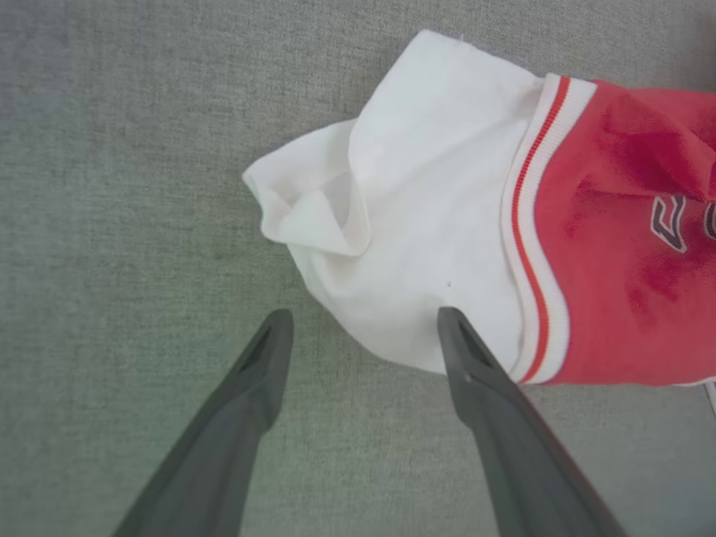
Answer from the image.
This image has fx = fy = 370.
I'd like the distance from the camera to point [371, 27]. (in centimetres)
13
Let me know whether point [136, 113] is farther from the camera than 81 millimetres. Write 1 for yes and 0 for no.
1
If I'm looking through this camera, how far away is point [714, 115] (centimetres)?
14
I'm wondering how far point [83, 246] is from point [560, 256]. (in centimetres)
16
